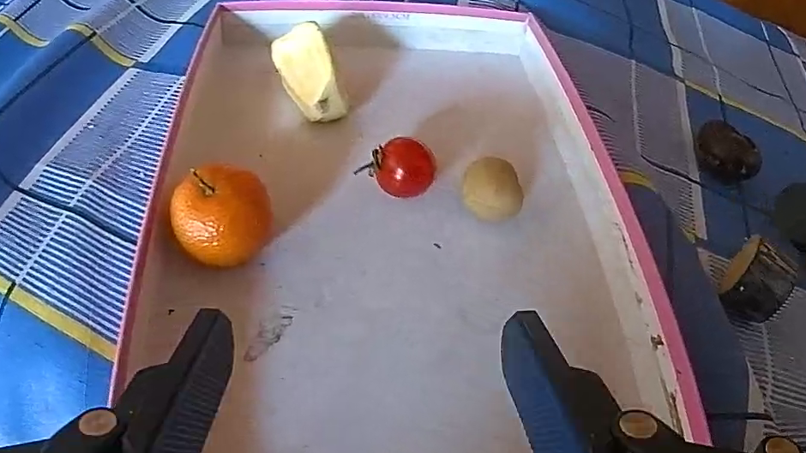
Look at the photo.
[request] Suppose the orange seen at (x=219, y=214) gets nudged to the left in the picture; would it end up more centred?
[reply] No
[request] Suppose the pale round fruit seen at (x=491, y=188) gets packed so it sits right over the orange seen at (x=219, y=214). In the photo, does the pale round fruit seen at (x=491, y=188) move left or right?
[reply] Left
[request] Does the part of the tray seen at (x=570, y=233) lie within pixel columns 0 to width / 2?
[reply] No
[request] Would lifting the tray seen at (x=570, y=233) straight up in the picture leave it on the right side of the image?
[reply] Yes
